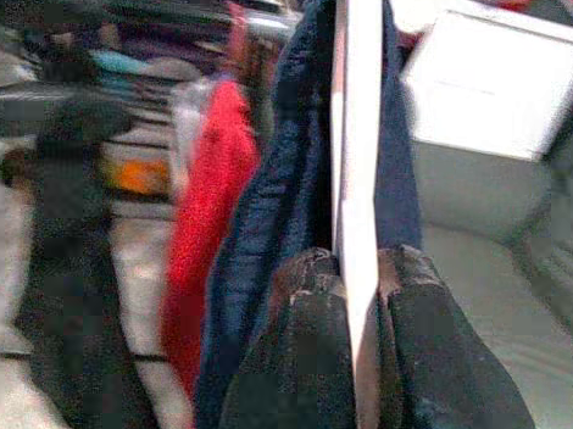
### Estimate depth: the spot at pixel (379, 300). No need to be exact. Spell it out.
eight centimetres

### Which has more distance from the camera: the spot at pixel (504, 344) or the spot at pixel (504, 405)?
the spot at pixel (504, 344)

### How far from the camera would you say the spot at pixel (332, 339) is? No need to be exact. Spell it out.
six centimetres

